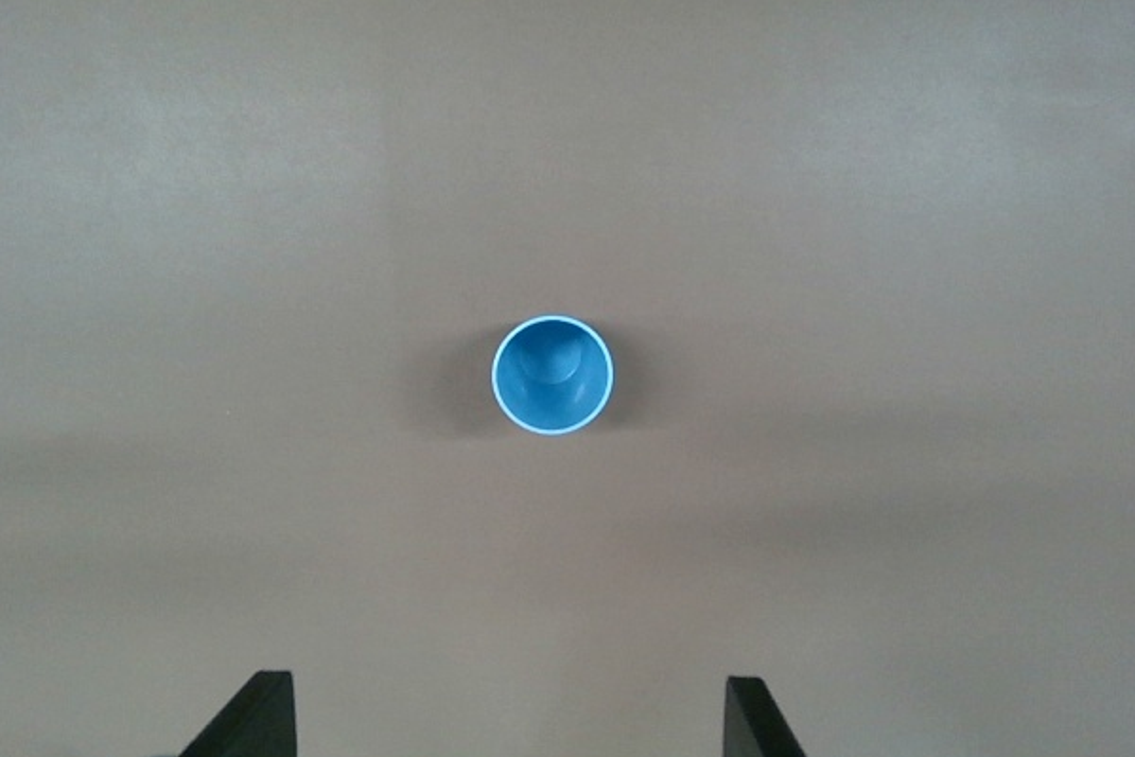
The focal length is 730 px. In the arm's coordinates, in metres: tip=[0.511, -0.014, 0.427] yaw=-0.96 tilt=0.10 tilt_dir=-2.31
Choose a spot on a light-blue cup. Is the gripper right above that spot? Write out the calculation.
Light-blue cup: at (553, 369)
Going straight down, the gripper lands at: (533, 395)
Error right in the picture ≈ 0.015 m
Error up in the picture ≈ 0.014 m
Picture right, in the arm's axes = (cos(yaw), sin(yaw)) = (cos(-0.96), sin(-0.96)) = (0.574, -0.819)
Picture up, in the arm's axes = (-sin(yaw), cos(yaw)) = (0.819, 0.574)
Move = error right × picture right + error up × picture up = 0.015 × (0.574, -0.819) + 0.014 × (0.819, 0.574) = (0.020, -0.004) m
Target = tip + move = (0.511, -0.014) + (0.020, -0.004) = (0.531, -0.018) m
Distance to move = √(0.020² + (-0.004)²) = 0.02040 m
Lined up (within 0.02 m)? 0.02040 ≥ 0.02, so no
